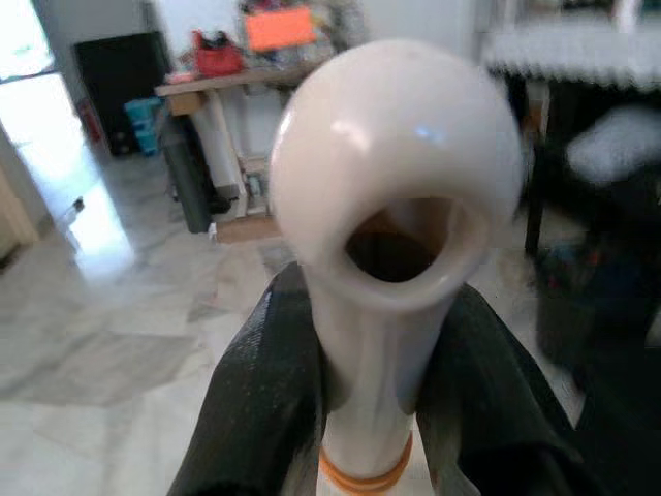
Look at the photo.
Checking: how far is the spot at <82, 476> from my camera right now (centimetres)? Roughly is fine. 96 centimetres
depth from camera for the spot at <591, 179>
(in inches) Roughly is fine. 43 inches
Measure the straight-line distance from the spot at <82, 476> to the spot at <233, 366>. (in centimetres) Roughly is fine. 117 centimetres
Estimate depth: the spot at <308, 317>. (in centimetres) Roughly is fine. 7 centimetres
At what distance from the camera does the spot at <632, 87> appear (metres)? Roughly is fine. 1.06 metres
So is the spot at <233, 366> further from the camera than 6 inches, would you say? no
